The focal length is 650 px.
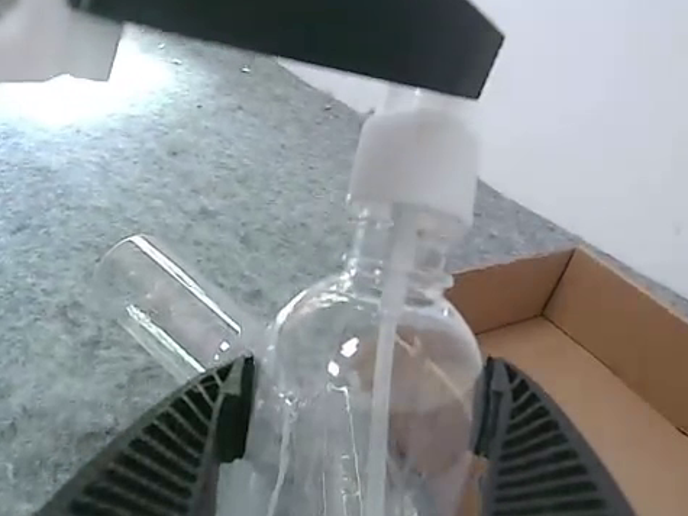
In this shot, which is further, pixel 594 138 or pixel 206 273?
pixel 594 138

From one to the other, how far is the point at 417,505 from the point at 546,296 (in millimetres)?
288

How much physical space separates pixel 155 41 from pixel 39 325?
1.527 ft

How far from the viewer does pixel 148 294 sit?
0.340m

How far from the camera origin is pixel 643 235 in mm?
483

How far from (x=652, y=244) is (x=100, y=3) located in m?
0.481

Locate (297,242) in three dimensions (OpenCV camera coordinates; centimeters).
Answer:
(-3.0, -1.0, 41.6)

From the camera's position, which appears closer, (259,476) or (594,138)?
(259,476)

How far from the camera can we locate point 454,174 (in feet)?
0.398

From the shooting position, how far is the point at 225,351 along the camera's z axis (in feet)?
1.044

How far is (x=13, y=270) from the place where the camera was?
333mm

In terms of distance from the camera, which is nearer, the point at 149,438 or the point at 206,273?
the point at 149,438

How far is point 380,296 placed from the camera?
12.4cm

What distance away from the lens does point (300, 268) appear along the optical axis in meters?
0.393

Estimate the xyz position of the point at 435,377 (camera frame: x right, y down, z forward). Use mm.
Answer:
(17, 22, 123)

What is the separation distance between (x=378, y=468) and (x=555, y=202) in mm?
442

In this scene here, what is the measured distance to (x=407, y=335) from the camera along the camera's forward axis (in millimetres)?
122

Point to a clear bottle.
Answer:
[361, 373]
